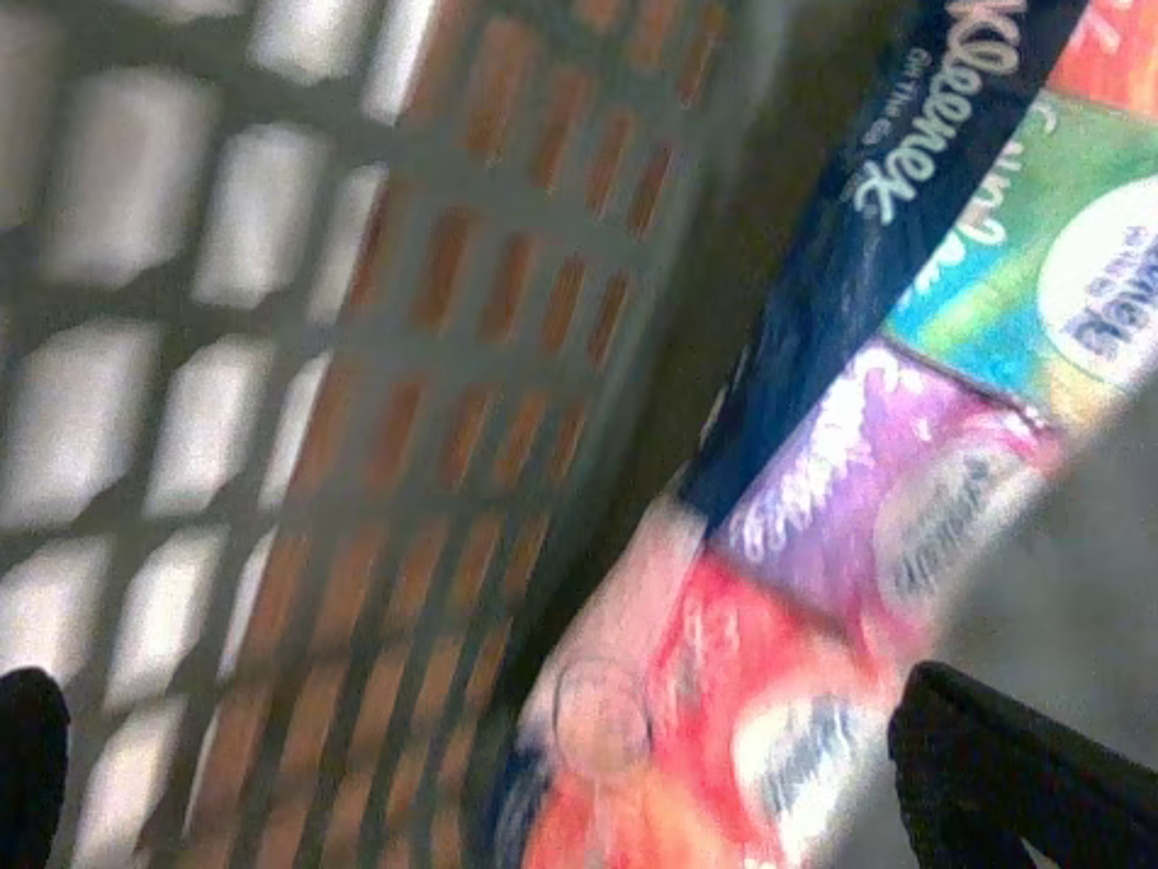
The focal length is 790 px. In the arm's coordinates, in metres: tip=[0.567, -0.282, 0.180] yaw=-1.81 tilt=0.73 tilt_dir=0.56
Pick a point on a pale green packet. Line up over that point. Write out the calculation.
Pale green packet: at (1086, 251)
Where the gripper would land: (724, 602)
Gap right in the picture ≈ 0.064 m
Gap up in the picture ≈ 0.067 m
Picture right, in the arm's axes = (cos(yaw), sin(yaw)) = (cos(-1.81), sin(-1.81)) = (-0.237, -0.972)
Picture up, in the arm's axes = (-sin(yaw), cos(yaw)) = (0.972, -0.237)
Move = gap right * picture right + gap up * picture up = 0.064 * (-0.237, -0.972) + 0.067 * (0.972, -0.237) = (0.050, -0.078) m
Target = tip + move = (0.567, -0.282) + (0.050, -0.078) = (0.617, -0.360) m
Distance to move = sqrt(0.050^2 + (-0.078)^2) = 0.093 m
Already lined up (within 0.02 m)? 0.093 >= 0.02, so no
